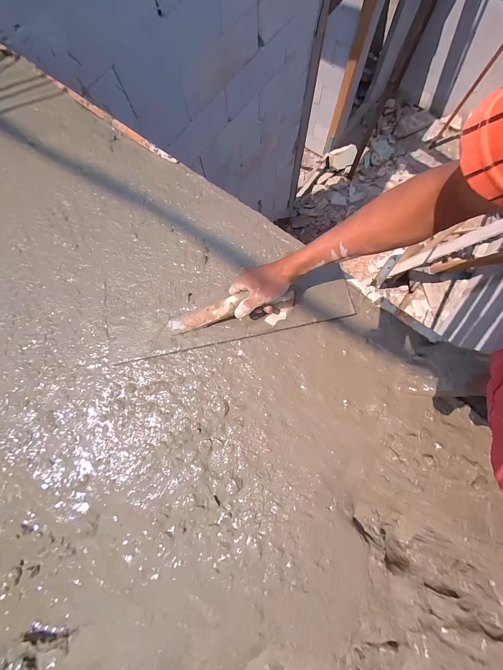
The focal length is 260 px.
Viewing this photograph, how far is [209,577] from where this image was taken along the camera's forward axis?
1.466 feet

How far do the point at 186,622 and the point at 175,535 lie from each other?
13.1 cm

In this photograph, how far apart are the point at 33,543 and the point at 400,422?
2.313 ft

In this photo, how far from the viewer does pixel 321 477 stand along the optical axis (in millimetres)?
476

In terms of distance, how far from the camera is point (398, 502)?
498mm

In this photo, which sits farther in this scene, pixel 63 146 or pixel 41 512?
pixel 63 146

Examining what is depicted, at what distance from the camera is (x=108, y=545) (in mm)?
464

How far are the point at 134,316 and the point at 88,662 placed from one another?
0.61 metres

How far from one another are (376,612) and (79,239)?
36.77 inches

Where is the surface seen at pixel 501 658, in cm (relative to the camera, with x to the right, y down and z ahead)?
(43.3, 56.1, 44.8)

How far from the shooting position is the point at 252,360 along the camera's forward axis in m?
0.51

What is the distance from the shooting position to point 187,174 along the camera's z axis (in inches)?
22.94

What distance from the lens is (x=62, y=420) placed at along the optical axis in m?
0.50

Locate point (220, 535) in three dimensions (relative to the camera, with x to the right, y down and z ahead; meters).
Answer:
(-0.055, 0.360, 0.463)

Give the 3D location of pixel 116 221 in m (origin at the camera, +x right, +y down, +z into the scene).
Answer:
(-0.302, -0.256, 0.578)

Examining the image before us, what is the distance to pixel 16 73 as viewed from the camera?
668 mm

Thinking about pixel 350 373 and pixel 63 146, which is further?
pixel 63 146

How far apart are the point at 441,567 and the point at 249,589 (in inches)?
14.24

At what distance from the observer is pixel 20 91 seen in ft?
2.16

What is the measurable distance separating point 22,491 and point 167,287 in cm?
46.4
